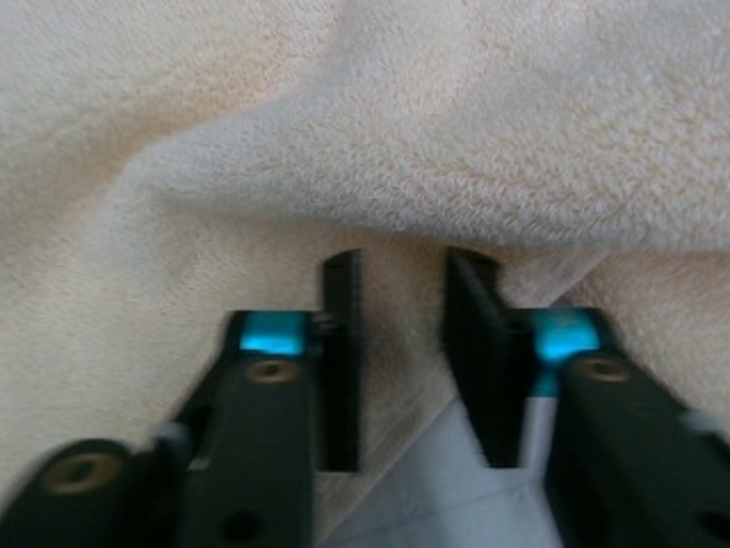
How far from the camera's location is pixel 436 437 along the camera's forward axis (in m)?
0.117

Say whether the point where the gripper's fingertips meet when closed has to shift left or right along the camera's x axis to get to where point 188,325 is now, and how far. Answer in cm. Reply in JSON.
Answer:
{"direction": "left", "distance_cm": 5.2}

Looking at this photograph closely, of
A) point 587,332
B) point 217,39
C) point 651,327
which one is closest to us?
point 587,332

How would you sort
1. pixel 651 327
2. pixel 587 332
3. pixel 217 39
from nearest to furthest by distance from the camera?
pixel 587 332, pixel 651 327, pixel 217 39

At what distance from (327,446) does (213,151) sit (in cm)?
7.5

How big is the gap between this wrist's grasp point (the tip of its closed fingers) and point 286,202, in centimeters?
3.4

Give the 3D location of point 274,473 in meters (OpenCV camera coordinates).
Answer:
(-0.010, 0.021, 0.052)

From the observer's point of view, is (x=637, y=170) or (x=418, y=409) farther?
(x=418, y=409)

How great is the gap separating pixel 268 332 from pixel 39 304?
0.083m

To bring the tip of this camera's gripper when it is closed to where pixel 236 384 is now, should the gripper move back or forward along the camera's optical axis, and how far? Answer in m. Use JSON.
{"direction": "back", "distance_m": 0.047}

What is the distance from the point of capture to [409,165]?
104 millimetres

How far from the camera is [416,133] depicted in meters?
0.110

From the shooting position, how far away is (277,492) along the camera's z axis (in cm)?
5.0

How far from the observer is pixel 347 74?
0.428 ft

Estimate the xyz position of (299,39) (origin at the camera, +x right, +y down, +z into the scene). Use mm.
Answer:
(-19, -69, 146)

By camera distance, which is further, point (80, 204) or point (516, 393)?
point (80, 204)

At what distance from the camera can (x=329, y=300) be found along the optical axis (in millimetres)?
89

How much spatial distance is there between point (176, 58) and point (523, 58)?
0.316 ft

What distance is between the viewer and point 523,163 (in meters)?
0.096

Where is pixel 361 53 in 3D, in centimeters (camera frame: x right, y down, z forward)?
(-0.1, -6.0, 13.4)

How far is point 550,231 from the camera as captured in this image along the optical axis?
0.099 meters

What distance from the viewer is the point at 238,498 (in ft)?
0.159

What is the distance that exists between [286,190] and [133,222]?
0.044 meters

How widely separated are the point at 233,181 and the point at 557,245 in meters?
0.073

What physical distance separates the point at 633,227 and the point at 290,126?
76 mm

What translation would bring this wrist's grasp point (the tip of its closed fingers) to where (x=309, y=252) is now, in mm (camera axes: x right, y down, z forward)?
(-21, -12, 16)
